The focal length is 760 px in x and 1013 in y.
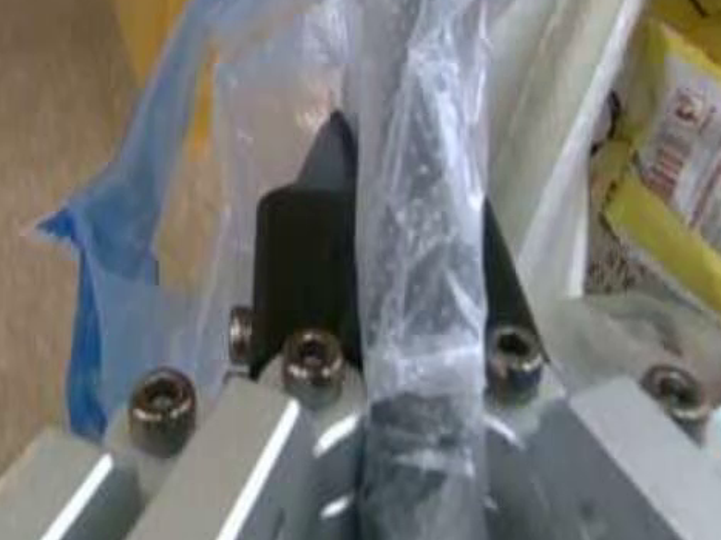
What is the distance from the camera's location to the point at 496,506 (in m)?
0.10

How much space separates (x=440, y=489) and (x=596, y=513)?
0.062 ft

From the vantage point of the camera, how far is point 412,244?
4.02 inches

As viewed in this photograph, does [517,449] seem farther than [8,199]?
No

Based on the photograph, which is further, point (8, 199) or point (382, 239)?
point (8, 199)

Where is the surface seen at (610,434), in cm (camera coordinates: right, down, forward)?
(2.7, 1.3, 8.6)

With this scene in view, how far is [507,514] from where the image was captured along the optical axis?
0.327 feet

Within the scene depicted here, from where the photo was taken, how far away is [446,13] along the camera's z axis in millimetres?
103

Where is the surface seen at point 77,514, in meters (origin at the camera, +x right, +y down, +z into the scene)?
(-0.030, 0.019, 0.079)

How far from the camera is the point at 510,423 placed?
0.324ft

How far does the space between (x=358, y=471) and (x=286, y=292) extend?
2.2 centimetres

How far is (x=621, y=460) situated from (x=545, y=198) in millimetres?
76

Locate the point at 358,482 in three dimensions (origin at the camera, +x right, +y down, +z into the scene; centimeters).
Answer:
(0.0, 2.1, 10.2)

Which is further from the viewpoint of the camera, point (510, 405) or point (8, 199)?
point (8, 199)

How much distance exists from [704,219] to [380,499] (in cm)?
14.7

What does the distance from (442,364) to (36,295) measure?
0.49m

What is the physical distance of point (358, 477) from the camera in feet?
0.33

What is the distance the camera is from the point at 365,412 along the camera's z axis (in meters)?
0.10

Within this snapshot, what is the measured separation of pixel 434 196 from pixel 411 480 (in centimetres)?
2.8

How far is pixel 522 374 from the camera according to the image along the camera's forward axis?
10.0 centimetres

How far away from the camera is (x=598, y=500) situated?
0.283ft
